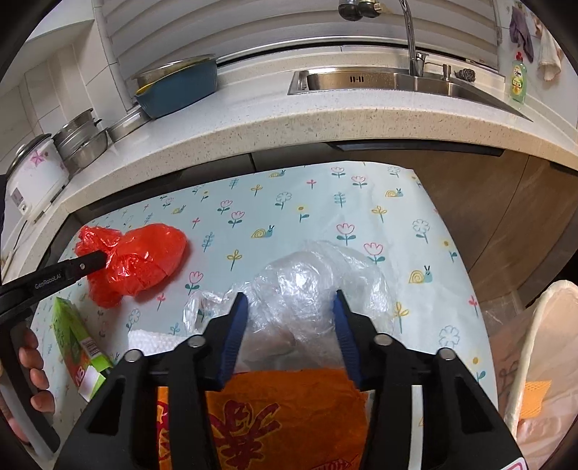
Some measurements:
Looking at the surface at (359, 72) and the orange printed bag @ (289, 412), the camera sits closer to the orange printed bag @ (289, 412).
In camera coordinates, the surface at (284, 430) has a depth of 6.6 cm.
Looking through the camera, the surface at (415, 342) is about 11.4 cm away.
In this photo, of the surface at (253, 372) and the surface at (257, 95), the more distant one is the surface at (257, 95).
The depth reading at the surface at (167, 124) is 38.8 cm.
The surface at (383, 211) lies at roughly 19.1 cm from the camera.
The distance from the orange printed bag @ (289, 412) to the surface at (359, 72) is 78.7 cm.
